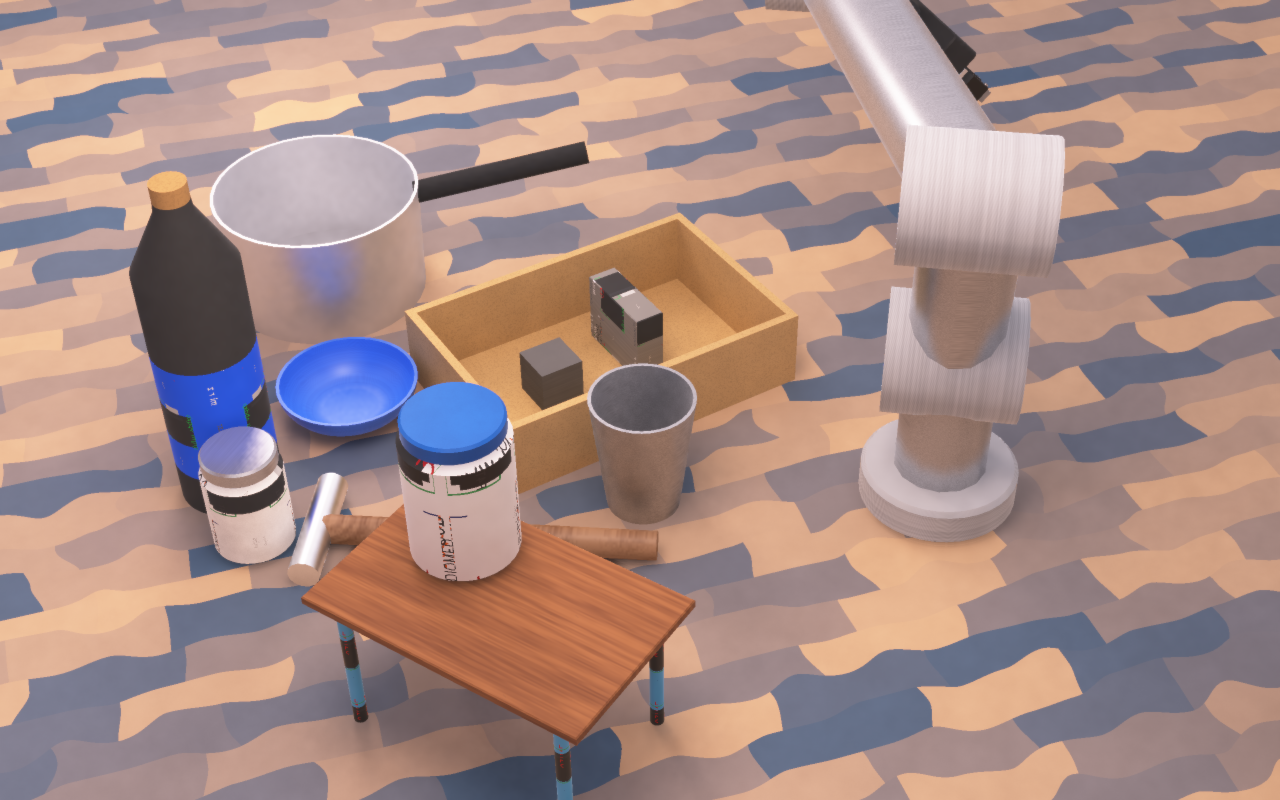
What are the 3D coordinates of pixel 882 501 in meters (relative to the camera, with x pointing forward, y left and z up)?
(1.462, -0.204, -0.085)

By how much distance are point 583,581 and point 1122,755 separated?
0.421m

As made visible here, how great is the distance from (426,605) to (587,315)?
535 millimetres

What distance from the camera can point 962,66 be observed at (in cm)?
170.4

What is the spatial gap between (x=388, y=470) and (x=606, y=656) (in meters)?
0.415

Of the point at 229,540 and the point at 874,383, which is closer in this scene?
the point at 229,540

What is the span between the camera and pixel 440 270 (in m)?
1.773

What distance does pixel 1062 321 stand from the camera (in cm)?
169.4

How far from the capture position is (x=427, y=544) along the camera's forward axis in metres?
1.228

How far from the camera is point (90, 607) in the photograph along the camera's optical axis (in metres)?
1.417

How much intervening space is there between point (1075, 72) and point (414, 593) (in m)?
1.192

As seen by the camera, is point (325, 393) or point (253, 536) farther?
point (325, 393)

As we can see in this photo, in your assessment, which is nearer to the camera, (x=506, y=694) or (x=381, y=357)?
(x=506, y=694)

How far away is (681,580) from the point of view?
143.1 centimetres

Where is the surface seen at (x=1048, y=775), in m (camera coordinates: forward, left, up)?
(1.274, -0.299, -0.275)

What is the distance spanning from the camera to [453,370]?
1.533 m

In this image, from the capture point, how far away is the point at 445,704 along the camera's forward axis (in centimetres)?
133.3
